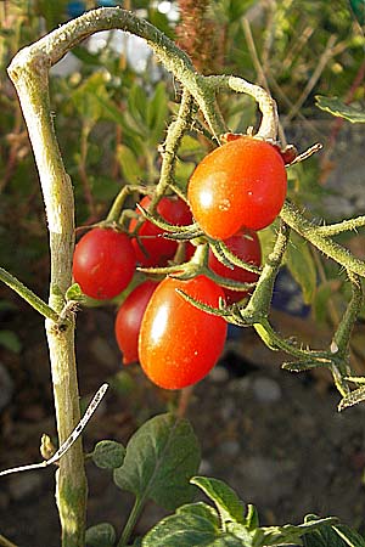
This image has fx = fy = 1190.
Of the green leaf at (161,462) and the fuzzy green stem at (174,142), the one nearer the lens is the fuzzy green stem.
The distance from the orange-red tomato at (180,333) to the fuzzy green stem at (174,142) is 6.6 centimeters.
distance from the curved stem at (268,277) to the green leaf at (161,462) is roughly 12.3 centimeters
